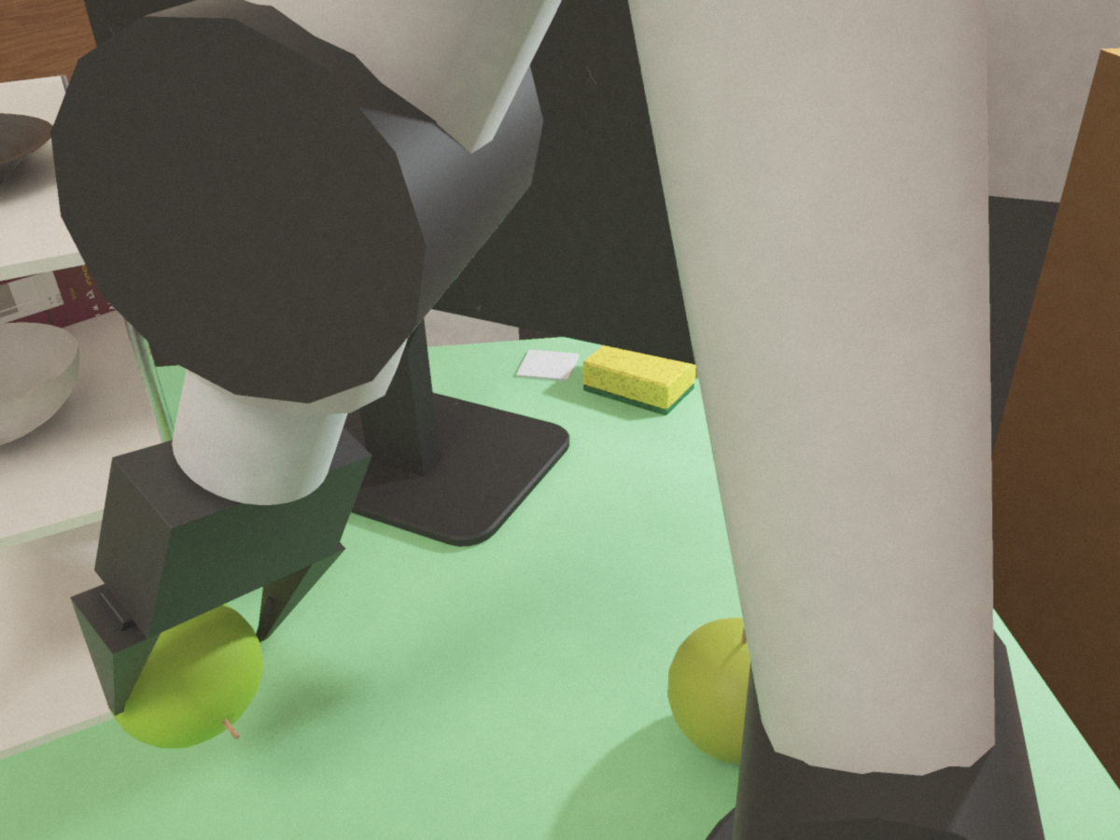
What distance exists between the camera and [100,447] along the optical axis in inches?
21.63

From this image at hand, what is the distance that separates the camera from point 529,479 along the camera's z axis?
2.432 feet

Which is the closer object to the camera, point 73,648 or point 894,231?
point 894,231

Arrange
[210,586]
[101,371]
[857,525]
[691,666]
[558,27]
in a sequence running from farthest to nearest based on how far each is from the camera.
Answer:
[101,371]
[558,27]
[691,666]
[210,586]
[857,525]

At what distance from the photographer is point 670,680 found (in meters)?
0.518

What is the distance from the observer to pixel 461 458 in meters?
0.768

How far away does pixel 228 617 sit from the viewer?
0.439m

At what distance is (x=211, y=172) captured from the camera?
240 millimetres

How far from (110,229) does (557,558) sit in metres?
0.462

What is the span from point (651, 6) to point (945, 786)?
0.251 metres

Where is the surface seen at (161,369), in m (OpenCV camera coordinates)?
(-0.396, -0.051, 0.932)

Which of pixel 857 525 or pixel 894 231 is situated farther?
pixel 857 525

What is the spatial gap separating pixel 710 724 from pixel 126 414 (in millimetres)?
393

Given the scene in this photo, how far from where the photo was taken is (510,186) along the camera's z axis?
0.310m

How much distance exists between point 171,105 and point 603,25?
348mm

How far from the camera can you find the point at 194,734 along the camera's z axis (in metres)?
0.423

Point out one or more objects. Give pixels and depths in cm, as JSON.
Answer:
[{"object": "sponge", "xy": [637, 379], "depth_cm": 82.9}]

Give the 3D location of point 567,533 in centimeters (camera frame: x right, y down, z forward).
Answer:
(0.6, 8.5, 69.9)
